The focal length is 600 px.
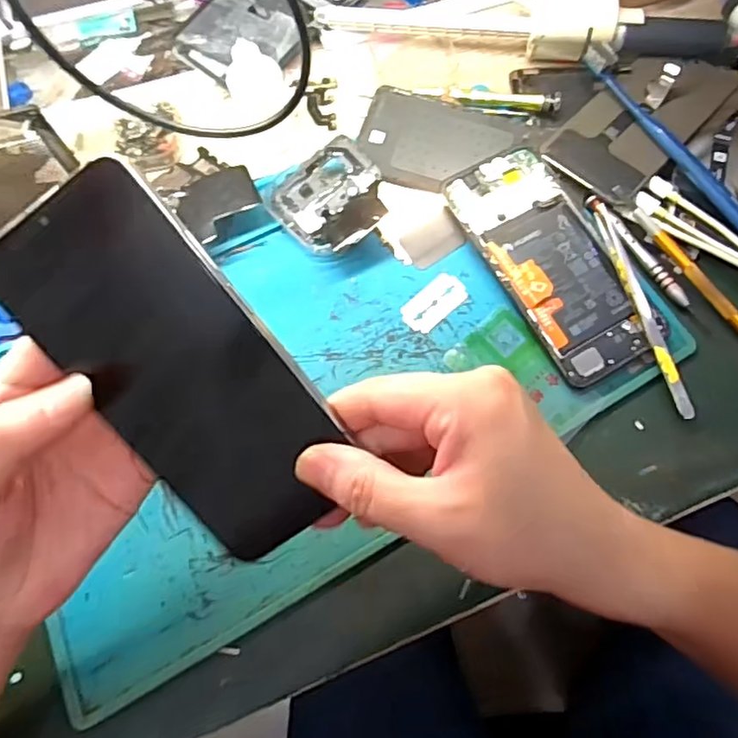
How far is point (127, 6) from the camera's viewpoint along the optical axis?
47.2 cm

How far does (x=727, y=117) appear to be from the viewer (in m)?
0.374

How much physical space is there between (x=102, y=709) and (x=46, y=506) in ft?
0.376

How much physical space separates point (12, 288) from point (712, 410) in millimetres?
355

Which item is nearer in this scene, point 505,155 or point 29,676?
point 29,676

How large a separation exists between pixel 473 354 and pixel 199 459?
0.248m

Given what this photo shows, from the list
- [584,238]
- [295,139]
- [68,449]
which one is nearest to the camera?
[68,449]

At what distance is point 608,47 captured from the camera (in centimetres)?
38.4

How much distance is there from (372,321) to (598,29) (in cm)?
26.7

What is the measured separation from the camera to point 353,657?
32.7cm

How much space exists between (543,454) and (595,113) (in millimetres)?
291

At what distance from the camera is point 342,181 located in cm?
38.3

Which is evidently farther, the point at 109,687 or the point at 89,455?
the point at 109,687

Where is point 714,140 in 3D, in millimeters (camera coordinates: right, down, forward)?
(244, -161, 379)

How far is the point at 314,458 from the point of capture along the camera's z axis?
24.3cm

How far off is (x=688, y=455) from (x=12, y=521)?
1.060 ft

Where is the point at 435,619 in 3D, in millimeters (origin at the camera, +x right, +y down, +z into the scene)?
(36, 125, 317)

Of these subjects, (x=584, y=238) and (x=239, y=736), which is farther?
(x=239, y=736)

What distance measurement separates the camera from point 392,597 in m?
0.323

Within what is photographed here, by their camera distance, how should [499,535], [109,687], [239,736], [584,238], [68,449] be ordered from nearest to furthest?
[499,535] → [68,449] → [109,687] → [584,238] → [239,736]

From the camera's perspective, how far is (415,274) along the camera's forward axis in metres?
0.380

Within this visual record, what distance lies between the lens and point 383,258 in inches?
15.14

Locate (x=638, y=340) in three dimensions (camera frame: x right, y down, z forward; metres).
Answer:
(0.162, -0.018, 0.341)
